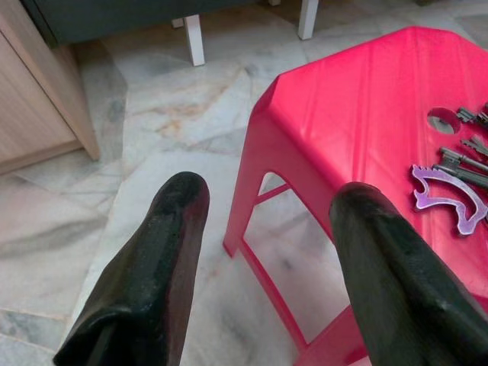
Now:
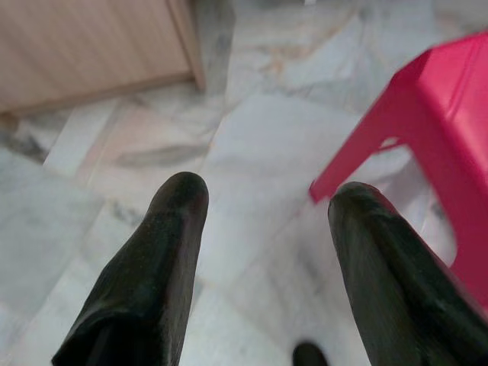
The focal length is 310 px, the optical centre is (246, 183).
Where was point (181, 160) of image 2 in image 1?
[74, 238]
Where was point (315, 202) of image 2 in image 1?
[230, 256]
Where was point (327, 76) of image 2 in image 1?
[225, 128]
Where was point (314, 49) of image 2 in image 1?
[209, 104]
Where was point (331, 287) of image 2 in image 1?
[263, 349]
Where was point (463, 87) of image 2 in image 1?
[315, 107]
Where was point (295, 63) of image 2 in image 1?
[192, 120]
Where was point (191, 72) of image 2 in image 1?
[78, 142]
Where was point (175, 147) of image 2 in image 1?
[68, 224]
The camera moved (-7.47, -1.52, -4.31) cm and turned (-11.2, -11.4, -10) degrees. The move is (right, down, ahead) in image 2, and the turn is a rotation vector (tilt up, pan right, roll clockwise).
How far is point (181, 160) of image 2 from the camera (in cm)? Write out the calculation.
Same point in image 1: (74, 238)
Lens distortion: small
Without the rotation = (74, 238) rotated by (11.2, 11.4, 10) degrees = (147, 152)
Shift in x = 147 - 181 = -34 px
Pixels from centre = 147 - 246 = -99 px
Depth = (focal length * move right - pixels from centre * move ahead) / shift = (310 * (-7.47) - (-99) * (-4.31)) / (-34) = (-2315.7 - 426.69) / (-34) = -2742.39 / (-34) = 80.7 cm
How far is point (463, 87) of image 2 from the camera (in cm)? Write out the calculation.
Same point in image 1: (315, 107)
Lens distortion: small
Without the rotation = (315, 107) rotated by (11.2, 11.4, 10) degrees = (411, 52)
Shift in x = 411 - 463 = -52 px
Pixels from centre = 411 - 246 = 165 px
Depth = (focal length * move right - pixels from centre * move ahead) / shift = (310 * (-7.47) - 165 * (-4.31)) / (-52) = (-2315.7 - (-711.15)) / (-52) = -1604.55 / (-52) = 30.9 cm
